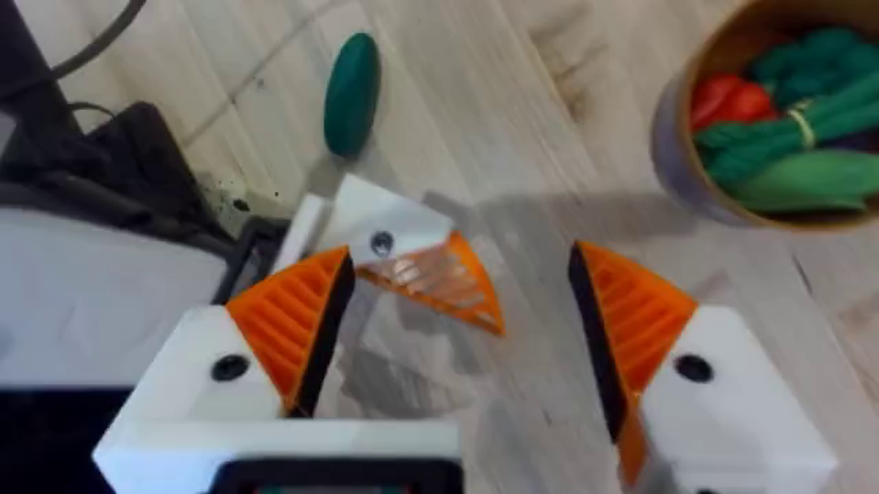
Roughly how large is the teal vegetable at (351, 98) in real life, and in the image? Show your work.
Real size ≈ 9.1 cm
Opposite edges: (339, 156), (365, 34)
Apparent size = √((365 − 339)² + (156 − 34)²) = 125 px
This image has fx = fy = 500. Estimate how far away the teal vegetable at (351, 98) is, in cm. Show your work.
Depth = focal length × real size ÷ apparent size = 500 × 9.1 ÷ 125 = 36.4 cm
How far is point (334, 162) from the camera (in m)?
0.40
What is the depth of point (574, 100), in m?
0.37
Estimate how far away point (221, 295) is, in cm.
20.7
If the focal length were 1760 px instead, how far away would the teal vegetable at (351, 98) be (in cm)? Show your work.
Depth = focal length × real size ÷ apparent size = 1760 × 9.1 ÷ 125 = 128.1 cm
